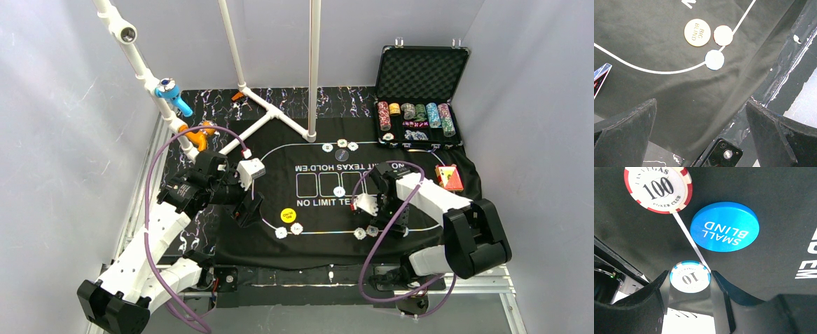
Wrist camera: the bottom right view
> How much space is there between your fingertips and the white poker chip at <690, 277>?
0.007 metres.
